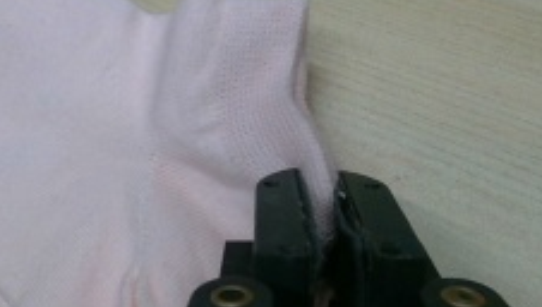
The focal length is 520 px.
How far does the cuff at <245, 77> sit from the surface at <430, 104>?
48 mm
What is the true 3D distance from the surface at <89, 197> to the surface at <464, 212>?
81 mm
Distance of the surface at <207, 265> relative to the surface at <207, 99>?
34 mm
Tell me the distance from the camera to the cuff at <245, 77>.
108 mm
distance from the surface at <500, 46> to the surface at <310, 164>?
67 mm
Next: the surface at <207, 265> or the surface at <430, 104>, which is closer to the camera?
the surface at <207, 265>
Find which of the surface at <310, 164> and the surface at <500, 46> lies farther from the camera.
the surface at <500, 46>
